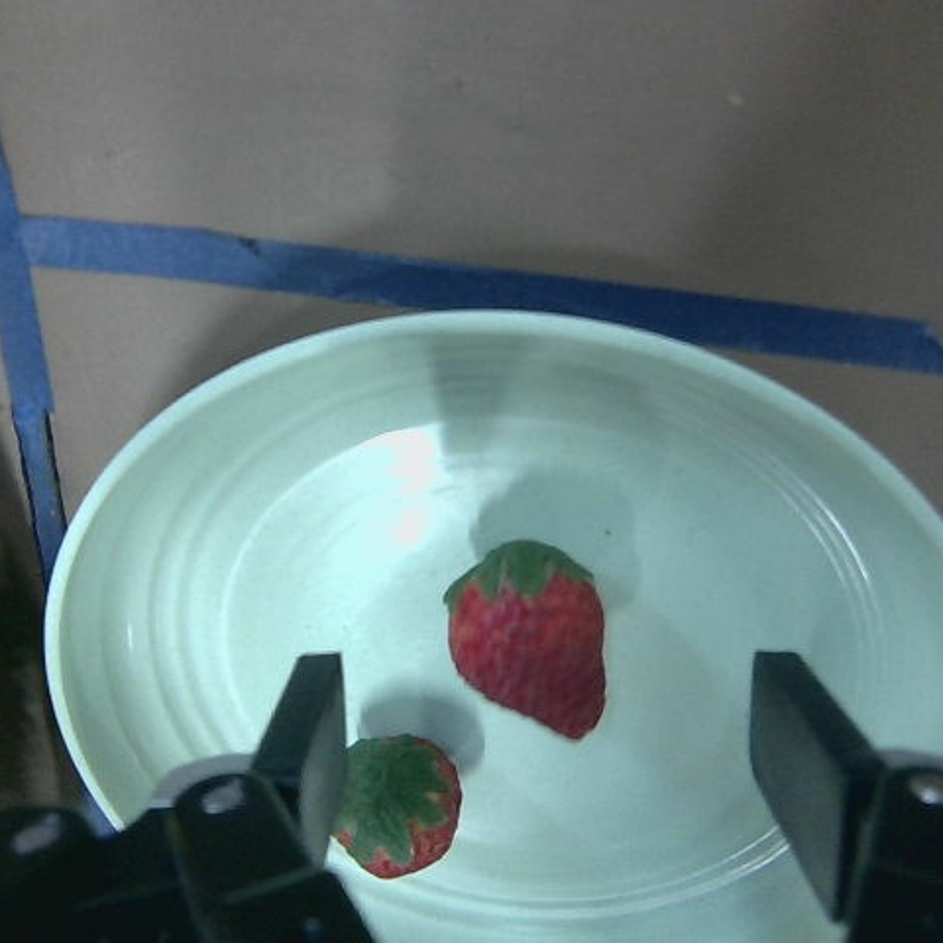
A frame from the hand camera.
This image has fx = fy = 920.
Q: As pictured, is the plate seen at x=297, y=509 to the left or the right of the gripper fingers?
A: left
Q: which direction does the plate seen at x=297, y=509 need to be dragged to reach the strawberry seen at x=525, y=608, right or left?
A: right
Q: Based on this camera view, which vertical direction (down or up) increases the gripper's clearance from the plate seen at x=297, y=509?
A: down
